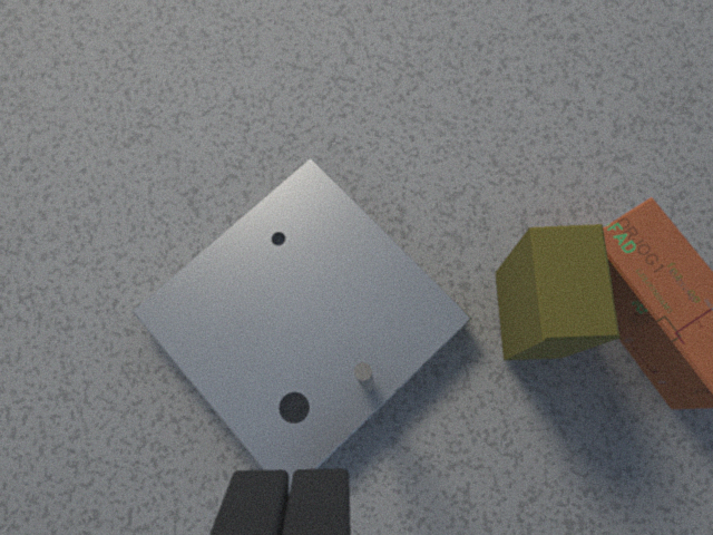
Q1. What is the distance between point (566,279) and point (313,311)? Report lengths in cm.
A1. 8.1 centimeters

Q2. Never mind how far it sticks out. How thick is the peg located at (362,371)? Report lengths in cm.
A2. 0.4 centimeters

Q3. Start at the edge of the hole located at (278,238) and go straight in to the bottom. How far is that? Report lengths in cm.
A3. 0.7 centimeters

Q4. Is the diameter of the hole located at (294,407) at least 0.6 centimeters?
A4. yep

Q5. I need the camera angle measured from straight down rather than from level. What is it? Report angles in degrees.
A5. 15 deg

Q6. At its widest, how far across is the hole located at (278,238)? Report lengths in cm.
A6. 0.5 centimeters

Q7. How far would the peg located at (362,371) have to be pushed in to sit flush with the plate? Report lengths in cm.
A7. 5.2 centimeters

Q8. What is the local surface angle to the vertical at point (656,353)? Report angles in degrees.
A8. 0 deg

